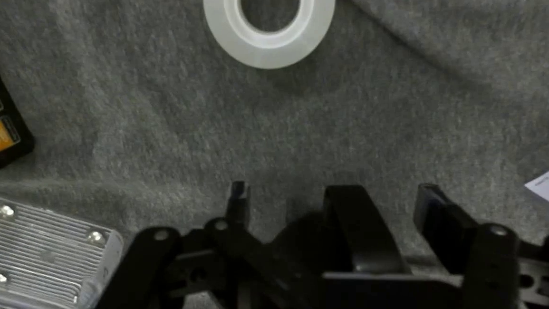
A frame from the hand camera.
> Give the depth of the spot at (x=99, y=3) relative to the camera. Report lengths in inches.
6.5 inches.
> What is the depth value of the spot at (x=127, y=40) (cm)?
Depth: 17.2 centimetres.
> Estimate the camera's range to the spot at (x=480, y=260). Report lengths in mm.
It's 94 millimetres away.
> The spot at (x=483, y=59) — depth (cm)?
17.6 centimetres from the camera.
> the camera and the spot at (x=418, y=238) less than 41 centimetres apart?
Yes
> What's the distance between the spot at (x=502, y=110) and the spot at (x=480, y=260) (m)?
Just about 0.123 metres.
